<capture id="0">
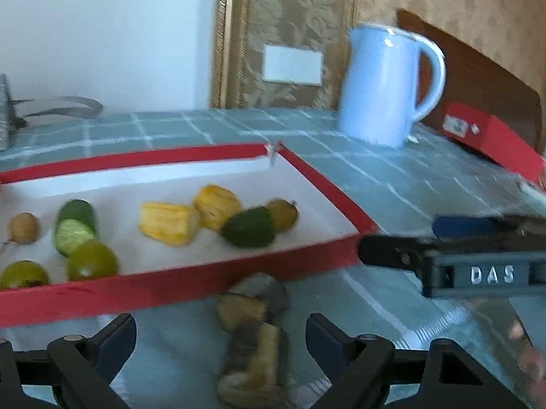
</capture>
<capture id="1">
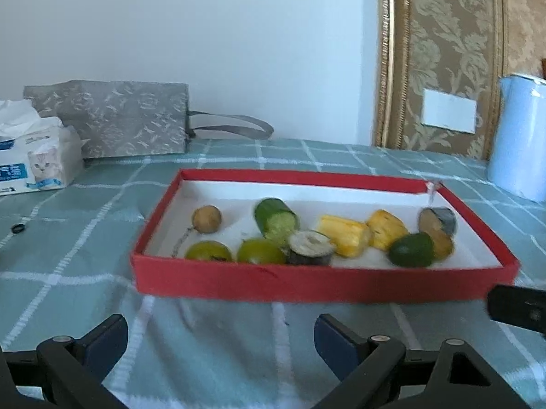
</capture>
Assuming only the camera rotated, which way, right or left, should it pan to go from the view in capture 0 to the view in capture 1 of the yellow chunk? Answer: Left.
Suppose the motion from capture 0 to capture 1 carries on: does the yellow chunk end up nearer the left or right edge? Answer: Right.
